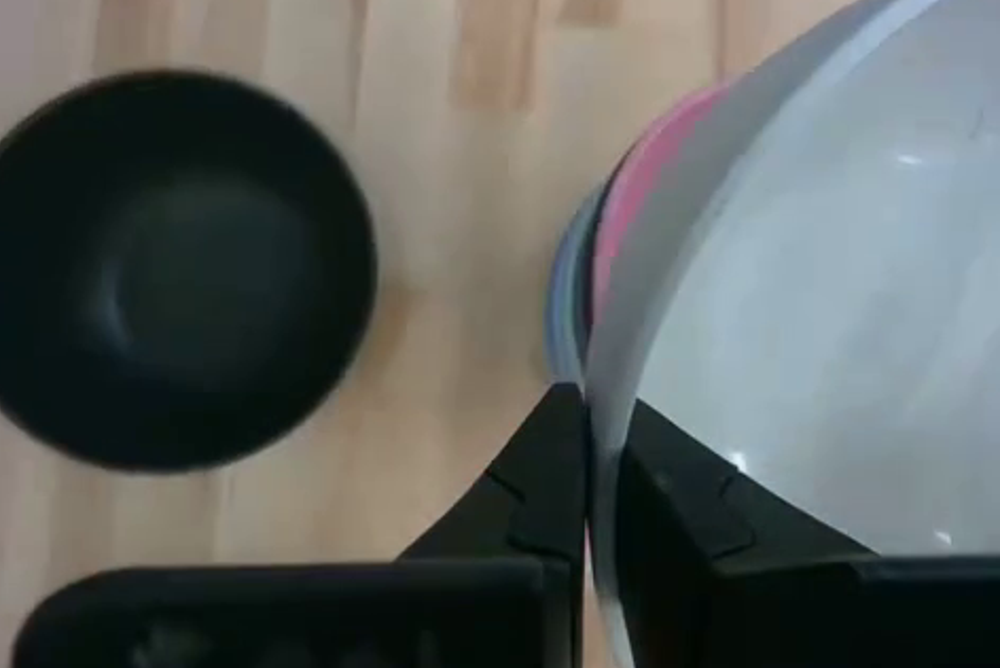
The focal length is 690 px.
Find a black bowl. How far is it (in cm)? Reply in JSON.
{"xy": [164, 259], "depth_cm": 29.9}
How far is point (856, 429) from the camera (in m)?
0.143
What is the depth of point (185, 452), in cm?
25.2
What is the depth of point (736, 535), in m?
0.063
